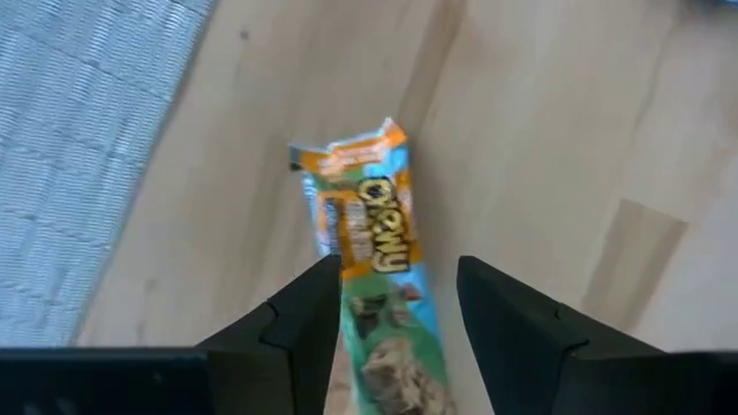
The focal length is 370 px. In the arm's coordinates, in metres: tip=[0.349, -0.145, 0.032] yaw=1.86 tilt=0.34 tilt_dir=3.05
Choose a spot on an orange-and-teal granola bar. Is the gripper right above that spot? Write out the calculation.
Orange-and-teal granola bar: pixel (369, 219)
Spot straight below the gripper: (399, 269)
Gap right in the picture ≈ -0.010 m
Gap up in the picture ≈ 0.015 m
Picture right, in the arm's axes = (cos(yaw), sin(yaw)) = (cos(1.86), sin(1.86)) = (-0.285, 0.958)
Picture up, in the arm's axes = (-sin(yaw), cos(yaw)) = (-0.958, -0.285)
Move = gap right × picture right + gap up × picture up = -0.010 × (-0.285, 0.958) + 0.015 × (-0.958, -0.285) = (-0.012, -0.014) m
Target = tip + move = (0.349, -0.145) + (-0.012, -0.014) = (0.337, -0.159) m
Length of the move = √((-0.012)² + (-0.014)²) = 0.018 m
Lined up (within 0.02 m)? 0.018 < 0.02, so yes
